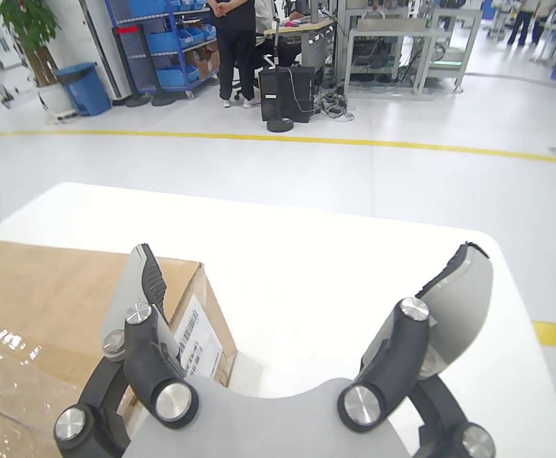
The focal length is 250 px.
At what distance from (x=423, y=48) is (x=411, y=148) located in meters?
1.801

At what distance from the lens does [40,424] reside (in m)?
0.120

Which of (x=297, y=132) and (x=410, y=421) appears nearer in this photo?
(x=410, y=421)

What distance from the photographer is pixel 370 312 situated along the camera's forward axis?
0.328 meters

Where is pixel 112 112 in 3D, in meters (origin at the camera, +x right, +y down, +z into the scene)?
(-2.094, -1.441, 2.947)

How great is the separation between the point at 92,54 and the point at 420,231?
4.121m

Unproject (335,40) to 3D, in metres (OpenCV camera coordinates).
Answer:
(0.686, -2.216, 2.799)

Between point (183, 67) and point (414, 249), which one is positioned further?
point (183, 67)

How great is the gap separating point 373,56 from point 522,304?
3.855 meters

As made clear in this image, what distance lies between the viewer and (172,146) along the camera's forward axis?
2120 millimetres

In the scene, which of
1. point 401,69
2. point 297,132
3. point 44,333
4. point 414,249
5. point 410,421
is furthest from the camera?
point 401,69

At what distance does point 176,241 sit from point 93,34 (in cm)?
372.4

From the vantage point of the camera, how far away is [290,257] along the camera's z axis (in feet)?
1.309

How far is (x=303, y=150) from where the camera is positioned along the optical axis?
1.900 m

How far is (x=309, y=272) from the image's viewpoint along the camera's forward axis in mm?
377

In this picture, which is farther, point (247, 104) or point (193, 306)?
point (247, 104)

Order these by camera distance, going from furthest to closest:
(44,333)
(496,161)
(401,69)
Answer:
(401,69)
(496,161)
(44,333)

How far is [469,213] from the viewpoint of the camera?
1329 millimetres

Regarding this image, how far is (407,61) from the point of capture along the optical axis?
3162 mm

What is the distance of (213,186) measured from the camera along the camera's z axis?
5.428ft

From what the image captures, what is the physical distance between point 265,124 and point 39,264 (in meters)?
2.317

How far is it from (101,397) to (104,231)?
0.507 m

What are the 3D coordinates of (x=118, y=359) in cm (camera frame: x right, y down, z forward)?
(-5.2, 4.3, 8.0)
